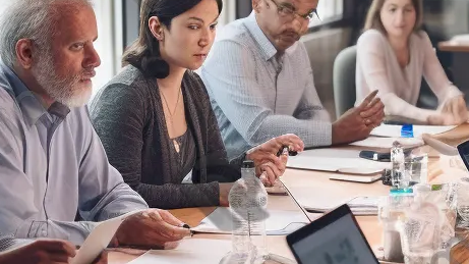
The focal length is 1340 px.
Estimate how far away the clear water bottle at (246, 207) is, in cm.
293.2
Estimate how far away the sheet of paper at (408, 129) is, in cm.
459.4
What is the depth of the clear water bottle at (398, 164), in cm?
352.3
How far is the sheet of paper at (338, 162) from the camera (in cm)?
396.1
